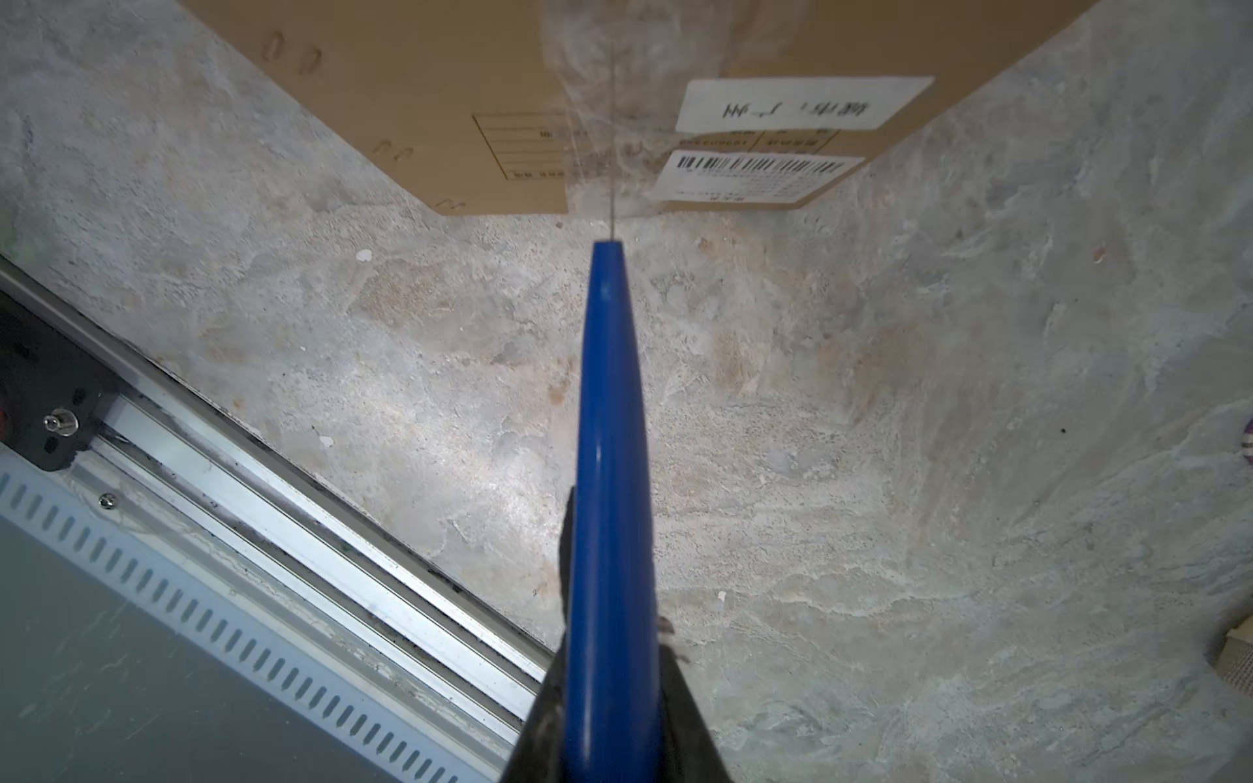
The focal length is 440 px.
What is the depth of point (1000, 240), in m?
0.266
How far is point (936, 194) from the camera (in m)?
0.261
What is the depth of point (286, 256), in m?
0.262
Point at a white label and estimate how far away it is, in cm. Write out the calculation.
Pixel: (754, 177)
Endpoints: (659, 175), (832, 180)
Size in pixels = √((832 - 659)² + (180 - 175)²) = 173 px
Actual size ≈ 8.0 cm
Depth = focal length · actual size / size in pixels = 440 · 8.0 / 173 = 20.3 cm
